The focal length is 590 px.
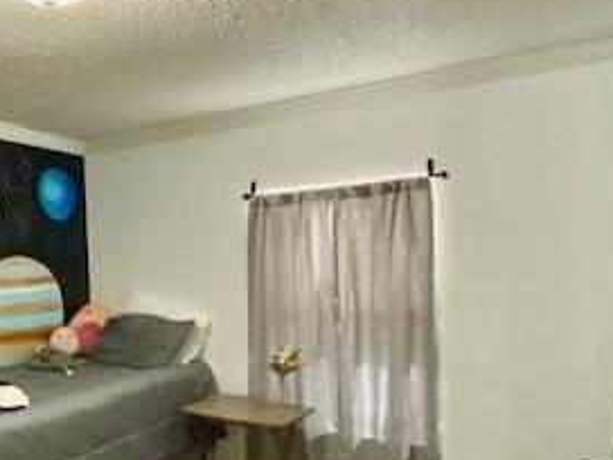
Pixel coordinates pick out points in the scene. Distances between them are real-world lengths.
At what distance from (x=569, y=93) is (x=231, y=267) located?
177 centimetres

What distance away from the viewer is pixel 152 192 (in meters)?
3.63

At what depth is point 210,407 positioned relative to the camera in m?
2.97

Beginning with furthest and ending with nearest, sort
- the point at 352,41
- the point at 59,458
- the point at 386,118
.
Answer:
1. the point at 386,118
2. the point at 352,41
3. the point at 59,458

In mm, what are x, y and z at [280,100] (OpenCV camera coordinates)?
(-181, -661, 3271)

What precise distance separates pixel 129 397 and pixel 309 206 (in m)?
1.36

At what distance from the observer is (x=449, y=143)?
3.02 m

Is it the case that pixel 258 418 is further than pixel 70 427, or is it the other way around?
pixel 258 418

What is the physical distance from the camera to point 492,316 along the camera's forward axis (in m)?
2.90

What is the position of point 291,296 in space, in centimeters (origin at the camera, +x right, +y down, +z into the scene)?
(-11, 38, 322)

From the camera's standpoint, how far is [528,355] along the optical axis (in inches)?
112

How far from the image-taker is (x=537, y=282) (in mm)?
2843

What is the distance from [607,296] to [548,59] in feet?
3.35

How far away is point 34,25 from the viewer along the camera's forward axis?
2.04 metres

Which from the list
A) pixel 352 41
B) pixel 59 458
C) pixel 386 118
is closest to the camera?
pixel 59 458

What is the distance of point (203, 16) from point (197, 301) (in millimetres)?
1804

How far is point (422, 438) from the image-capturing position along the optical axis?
294 cm

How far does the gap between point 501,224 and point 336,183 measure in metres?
0.80

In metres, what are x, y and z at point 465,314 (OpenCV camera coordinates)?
(0.70, 0.42, 2.94)

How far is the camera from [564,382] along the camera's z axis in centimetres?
277

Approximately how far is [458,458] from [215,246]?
1.70m

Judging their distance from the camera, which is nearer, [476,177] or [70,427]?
[70,427]
